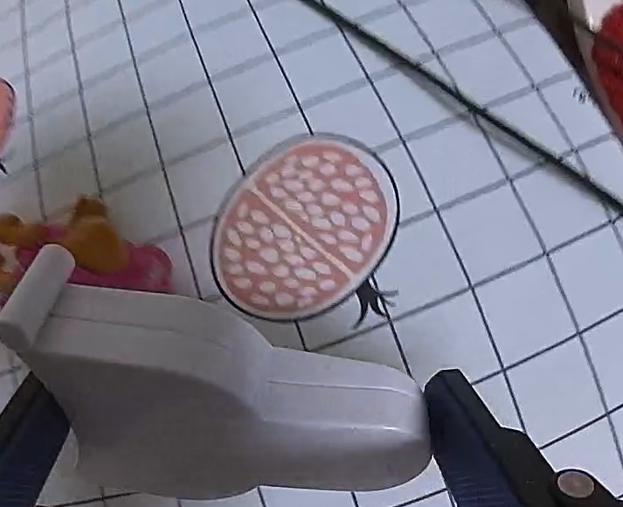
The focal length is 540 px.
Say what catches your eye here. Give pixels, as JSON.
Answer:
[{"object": "black cable", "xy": [398, 57]}]

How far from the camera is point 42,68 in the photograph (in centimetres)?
23.2

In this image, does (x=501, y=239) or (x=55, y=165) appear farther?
(x=55, y=165)

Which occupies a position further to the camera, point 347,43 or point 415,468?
point 347,43

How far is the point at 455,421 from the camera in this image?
10.3cm

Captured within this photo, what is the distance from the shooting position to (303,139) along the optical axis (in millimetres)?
197

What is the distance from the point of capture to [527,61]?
0.190 metres

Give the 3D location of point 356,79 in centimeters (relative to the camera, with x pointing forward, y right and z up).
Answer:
(20.0, 1.9, 6.6)

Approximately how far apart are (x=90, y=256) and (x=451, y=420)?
114 millimetres

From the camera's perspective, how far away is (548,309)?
166 mm

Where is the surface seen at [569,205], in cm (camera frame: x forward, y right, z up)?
(17.3, 9.1, 1.5)

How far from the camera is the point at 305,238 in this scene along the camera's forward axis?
18.6 centimetres

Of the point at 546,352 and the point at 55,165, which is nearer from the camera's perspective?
the point at 546,352

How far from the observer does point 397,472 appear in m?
0.114

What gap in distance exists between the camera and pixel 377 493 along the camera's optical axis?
0.159m

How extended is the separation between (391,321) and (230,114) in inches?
3.98

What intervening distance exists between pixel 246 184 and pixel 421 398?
4.36 inches

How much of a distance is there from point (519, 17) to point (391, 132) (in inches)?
3.10
